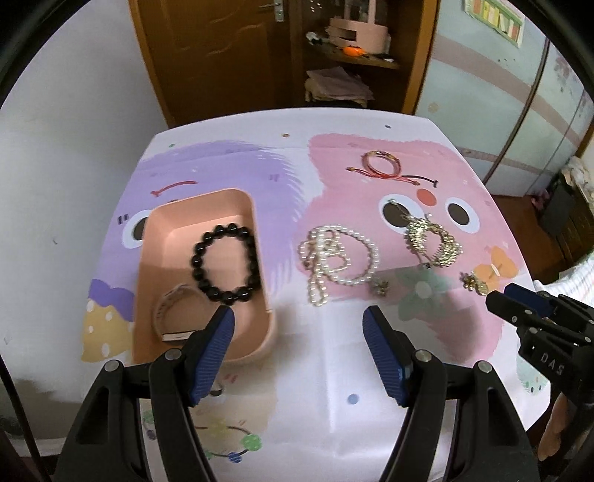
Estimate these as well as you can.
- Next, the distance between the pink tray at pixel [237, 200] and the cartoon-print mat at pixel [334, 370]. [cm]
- 20.4 centimetres.
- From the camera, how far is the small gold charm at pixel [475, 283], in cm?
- 21.9 centimetres.
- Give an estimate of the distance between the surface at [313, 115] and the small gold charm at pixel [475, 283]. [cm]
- 40.8 centimetres.
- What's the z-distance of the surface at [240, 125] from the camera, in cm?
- 39.0 centimetres.
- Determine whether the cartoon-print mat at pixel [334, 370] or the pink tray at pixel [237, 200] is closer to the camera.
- The cartoon-print mat.
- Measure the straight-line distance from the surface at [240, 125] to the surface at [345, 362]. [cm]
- 43.1 centimetres.
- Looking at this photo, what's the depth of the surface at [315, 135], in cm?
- 36.1 centimetres.
